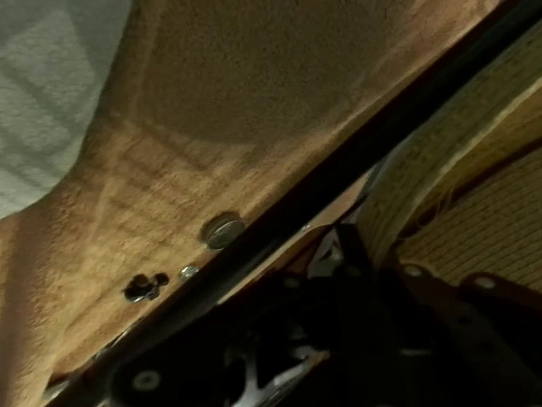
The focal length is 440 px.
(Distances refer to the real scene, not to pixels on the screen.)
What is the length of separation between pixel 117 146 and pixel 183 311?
0.459 ft

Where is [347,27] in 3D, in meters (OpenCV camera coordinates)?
(0.056, -0.128, 0.318)

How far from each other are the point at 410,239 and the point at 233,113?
0.540 feet

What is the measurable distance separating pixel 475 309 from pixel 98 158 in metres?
0.206

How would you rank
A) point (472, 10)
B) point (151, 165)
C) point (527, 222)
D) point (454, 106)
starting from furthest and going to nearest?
point (472, 10) → point (151, 165) → point (527, 222) → point (454, 106)

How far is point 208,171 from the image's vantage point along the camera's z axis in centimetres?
34.6

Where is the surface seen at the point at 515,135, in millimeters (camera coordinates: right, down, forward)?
(111, -31, 197)

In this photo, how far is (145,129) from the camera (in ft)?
0.901

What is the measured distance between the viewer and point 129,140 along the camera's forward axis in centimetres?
27.2

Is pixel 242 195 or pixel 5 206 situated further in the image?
pixel 242 195

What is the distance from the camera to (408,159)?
0.146 metres

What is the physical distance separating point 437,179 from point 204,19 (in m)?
0.164

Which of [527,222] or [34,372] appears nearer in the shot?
[527,222]

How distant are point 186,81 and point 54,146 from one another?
3.79 inches

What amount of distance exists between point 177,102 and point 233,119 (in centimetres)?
5.5

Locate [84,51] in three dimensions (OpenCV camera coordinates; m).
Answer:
(-0.075, -0.061, 0.177)

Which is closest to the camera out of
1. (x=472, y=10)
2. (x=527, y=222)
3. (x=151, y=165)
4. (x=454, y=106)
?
(x=454, y=106)

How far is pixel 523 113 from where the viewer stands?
193mm

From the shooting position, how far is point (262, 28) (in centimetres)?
27.0

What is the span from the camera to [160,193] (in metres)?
0.330

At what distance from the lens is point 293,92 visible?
337 mm

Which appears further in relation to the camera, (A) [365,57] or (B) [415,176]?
(A) [365,57]

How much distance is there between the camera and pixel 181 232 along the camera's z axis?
387 millimetres
